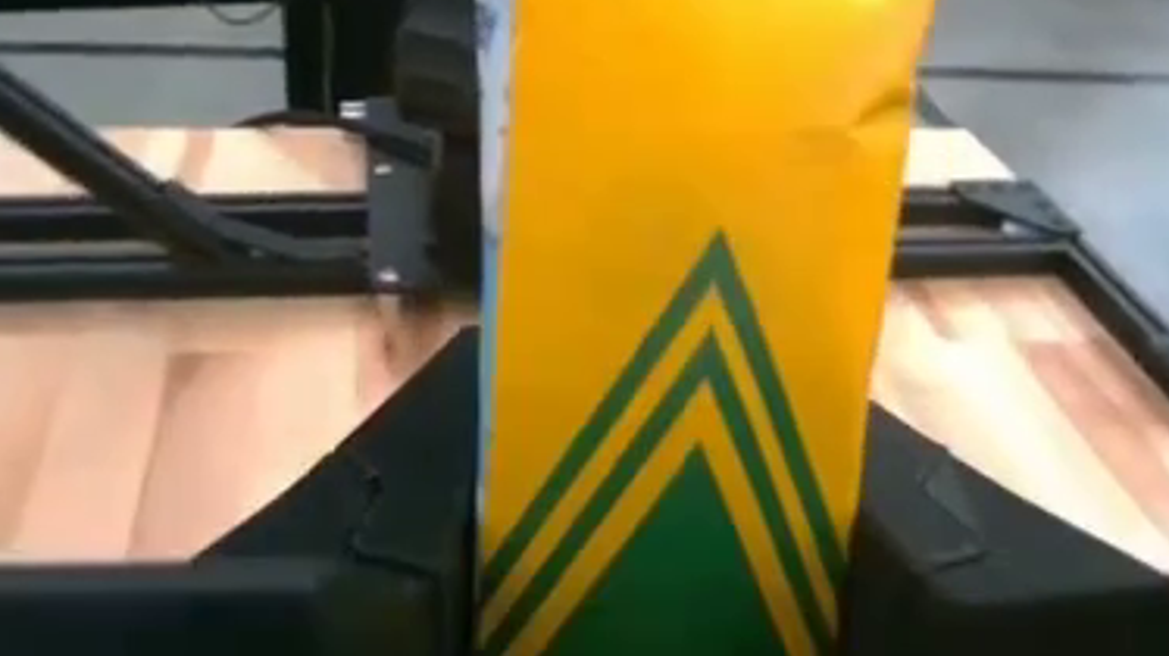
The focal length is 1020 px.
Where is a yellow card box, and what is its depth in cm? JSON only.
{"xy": [717, 32], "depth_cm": 5.7}
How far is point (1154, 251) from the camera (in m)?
2.261
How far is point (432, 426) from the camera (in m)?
0.079
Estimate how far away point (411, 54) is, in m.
0.495
